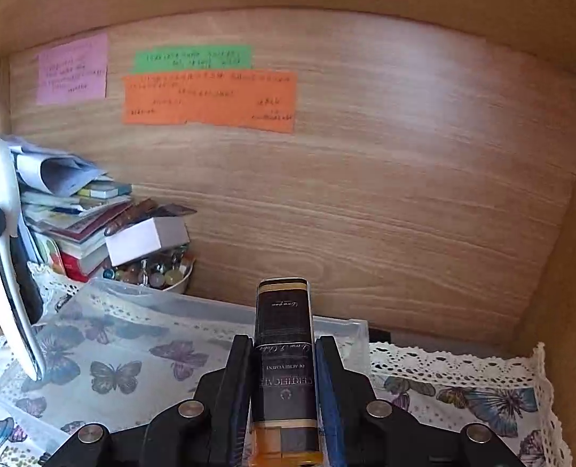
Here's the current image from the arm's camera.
The depth at the spot at pixel 201,276 is 40.8 cm.
The depth at the spot at pixel 310,371 is 10.3 cm.
The depth at the spot at pixel 187,106 is 32.9 cm.
The depth at the spot at pixel 358,63 is 27.6 cm.
The depth at the spot at pixel 394,28 is 25.3 cm.
